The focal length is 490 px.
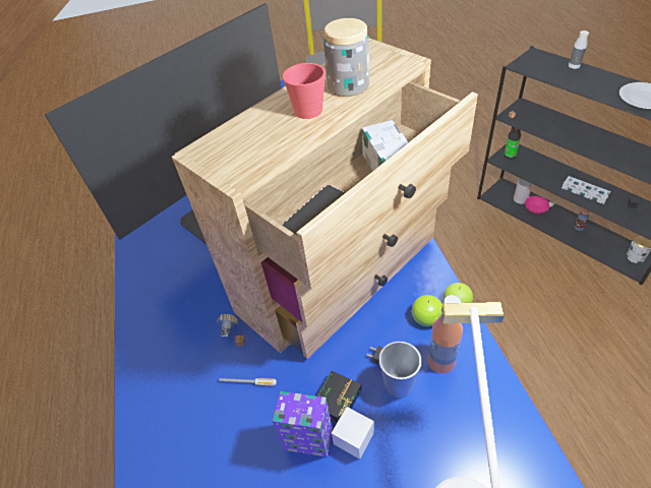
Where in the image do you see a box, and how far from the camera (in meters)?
(339,393), 1.041 meters

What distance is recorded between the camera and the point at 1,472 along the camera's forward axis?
1836 millimetres

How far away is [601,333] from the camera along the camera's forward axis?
1.997m

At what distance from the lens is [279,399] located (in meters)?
0.917

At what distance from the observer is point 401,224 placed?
106.9 cm

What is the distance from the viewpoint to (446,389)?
1057 millimetres

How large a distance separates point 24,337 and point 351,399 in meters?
1.855

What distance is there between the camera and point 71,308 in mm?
2317

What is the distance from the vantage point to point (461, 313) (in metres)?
0.764

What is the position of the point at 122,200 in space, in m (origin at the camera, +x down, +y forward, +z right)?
(-0.104, 1.188, -0.487)

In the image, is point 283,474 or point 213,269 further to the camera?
point 213,269

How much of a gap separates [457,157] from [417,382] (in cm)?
48.9

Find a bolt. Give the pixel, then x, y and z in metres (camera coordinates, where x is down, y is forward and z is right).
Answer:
[226,324], at (0.192, 1.175, -0.236)

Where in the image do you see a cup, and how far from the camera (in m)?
[400,365], 1.067 m

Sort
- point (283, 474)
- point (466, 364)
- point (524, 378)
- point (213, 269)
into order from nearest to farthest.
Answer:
point (283, 474), point (466, 364), point (213, 269), point (524, 378)

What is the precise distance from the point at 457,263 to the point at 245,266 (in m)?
1.552

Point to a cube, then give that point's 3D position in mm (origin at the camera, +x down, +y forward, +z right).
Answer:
(353, 432), at (364, 953, 54)

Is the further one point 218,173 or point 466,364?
point 466,364

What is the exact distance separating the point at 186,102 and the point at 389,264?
0.624m

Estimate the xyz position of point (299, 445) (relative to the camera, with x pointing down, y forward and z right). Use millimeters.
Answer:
(393, 964, -51)

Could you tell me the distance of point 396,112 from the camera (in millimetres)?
1097
